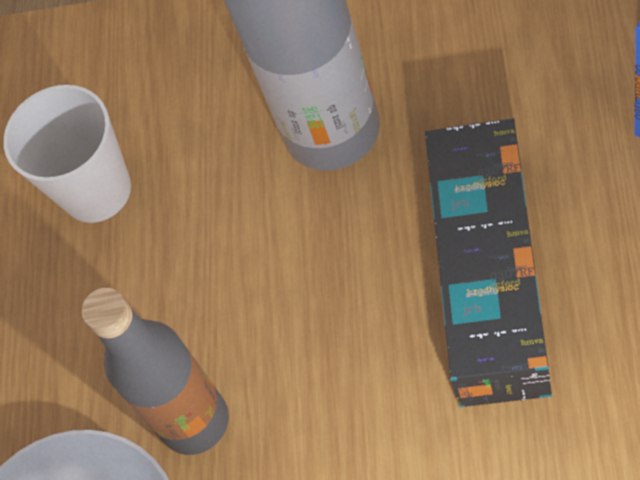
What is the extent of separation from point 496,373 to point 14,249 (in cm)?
46.0

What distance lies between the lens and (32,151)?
124.3 centimetres

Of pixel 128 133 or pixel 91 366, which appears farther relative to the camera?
pixel 128 133

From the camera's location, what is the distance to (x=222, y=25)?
4.412 feet

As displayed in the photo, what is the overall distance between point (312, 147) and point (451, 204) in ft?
0.47

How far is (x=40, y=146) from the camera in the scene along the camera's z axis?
1.25 metres

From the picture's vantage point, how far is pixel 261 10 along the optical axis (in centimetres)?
104.8

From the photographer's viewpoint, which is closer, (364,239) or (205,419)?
(205,419)

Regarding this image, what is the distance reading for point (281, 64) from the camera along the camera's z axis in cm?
110.7

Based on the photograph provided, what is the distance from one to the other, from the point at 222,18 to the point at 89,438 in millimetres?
432

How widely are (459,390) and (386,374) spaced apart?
0.08m

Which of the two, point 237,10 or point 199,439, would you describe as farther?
point 199,439

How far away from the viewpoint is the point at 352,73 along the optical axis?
1.16 metres

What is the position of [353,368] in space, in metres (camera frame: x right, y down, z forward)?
(0.027, 0.104, 1.170)

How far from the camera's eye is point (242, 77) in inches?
51.77

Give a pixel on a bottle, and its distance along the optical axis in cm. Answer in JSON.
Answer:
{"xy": [157, 375], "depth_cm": 103.1}

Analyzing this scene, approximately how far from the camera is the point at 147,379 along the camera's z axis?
103.0 cm

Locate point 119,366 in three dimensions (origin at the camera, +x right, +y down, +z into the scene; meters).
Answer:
(-0.142, 0.090, 1.021)
